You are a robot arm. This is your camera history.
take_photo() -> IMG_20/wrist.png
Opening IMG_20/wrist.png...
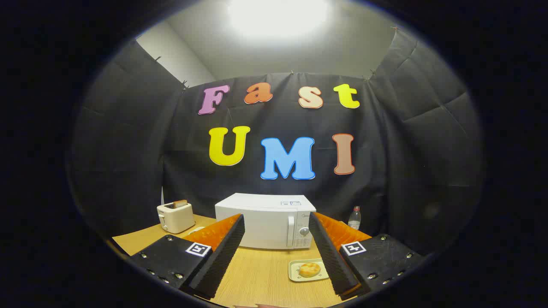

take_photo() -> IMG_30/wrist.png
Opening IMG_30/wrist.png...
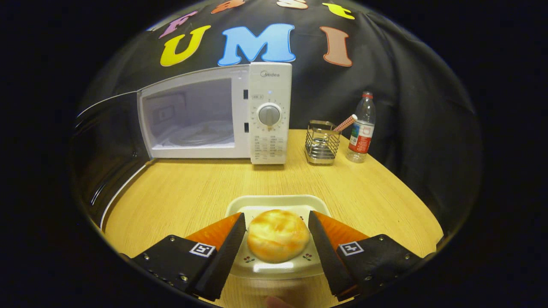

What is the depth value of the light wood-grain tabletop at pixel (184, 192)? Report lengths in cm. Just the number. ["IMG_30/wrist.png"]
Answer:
22.7
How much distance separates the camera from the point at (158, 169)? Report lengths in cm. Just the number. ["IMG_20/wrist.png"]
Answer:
84.7
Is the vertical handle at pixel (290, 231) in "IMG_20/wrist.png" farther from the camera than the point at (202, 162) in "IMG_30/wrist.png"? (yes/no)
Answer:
Yes.
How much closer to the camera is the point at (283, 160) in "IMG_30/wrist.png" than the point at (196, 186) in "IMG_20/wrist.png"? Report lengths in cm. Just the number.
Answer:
56.7
